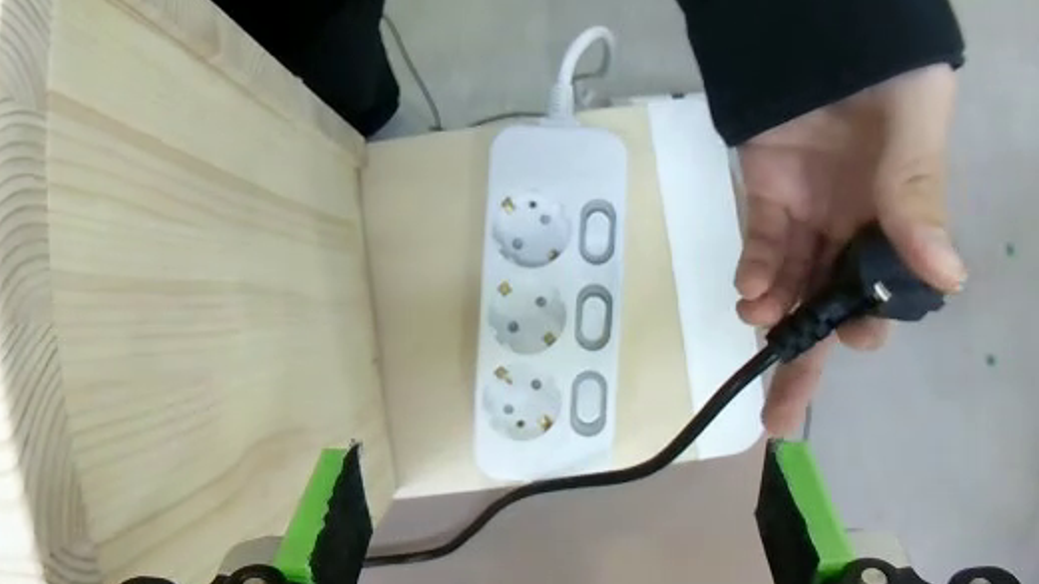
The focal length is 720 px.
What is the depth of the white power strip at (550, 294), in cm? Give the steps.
Physical size ≈ 17.5 cm
Opposite edges: (541, 477), (560, 123)
Size in pixels = √((560 − 541)² + (477 − 123)²) = 355 px
Distance = focal length × physical size / size in pixels = 720 × 17.5 / 355 = 35.5 cm
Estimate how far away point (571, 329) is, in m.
0.348
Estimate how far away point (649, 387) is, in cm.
38.5
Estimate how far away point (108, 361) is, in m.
0.133
